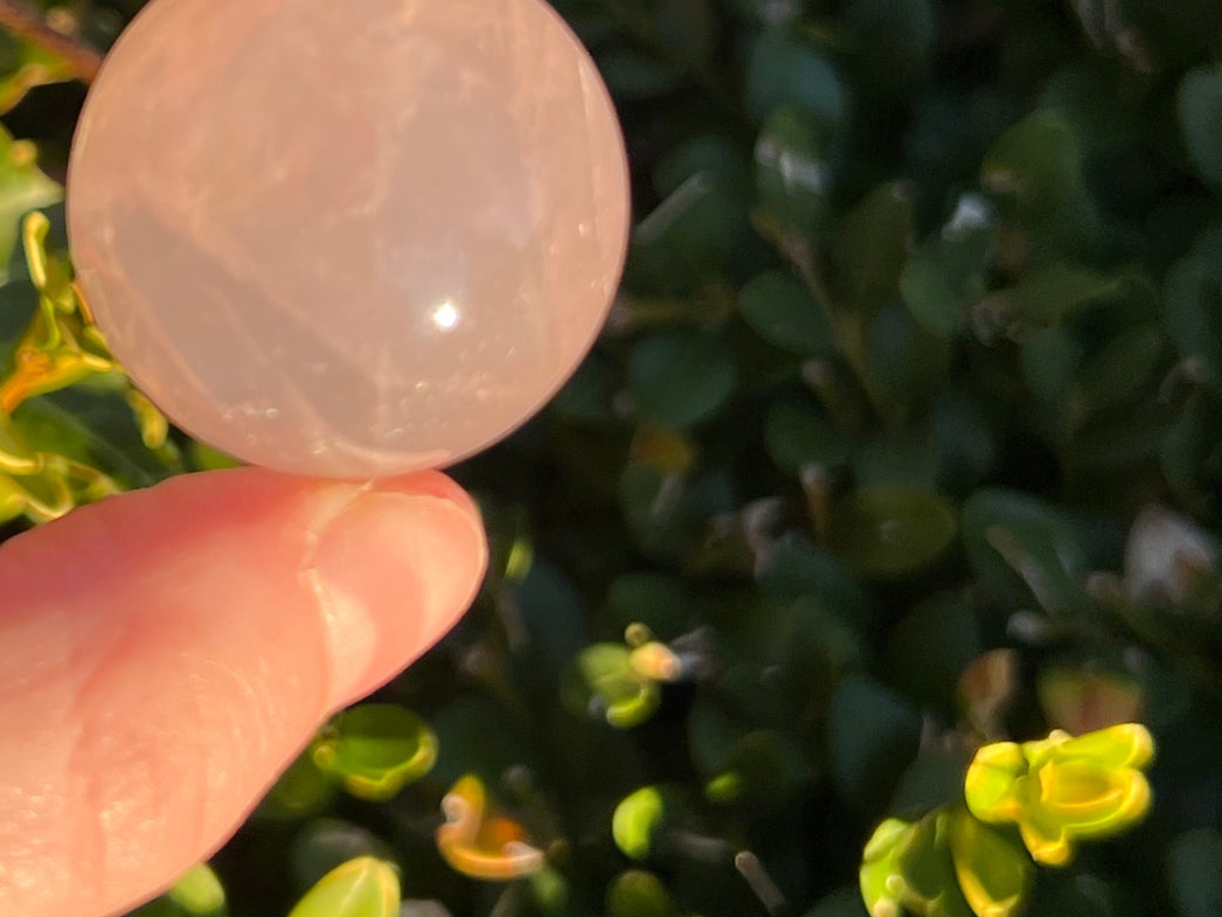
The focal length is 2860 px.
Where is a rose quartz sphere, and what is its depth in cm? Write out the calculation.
Pixel: (347, 203)
Edges: (68, 203), (626, 199)
Size in the image = sqrt((626 - 68)^2 + (203 - 199)^2) = 558 px
True size: about 3.0 cm
Distance = focal length * true size / size in the image = 2860 * 3.0 / 558 = 15.4 cm
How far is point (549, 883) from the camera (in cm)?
17.0
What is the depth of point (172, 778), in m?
0.15
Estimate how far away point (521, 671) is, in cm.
18.0
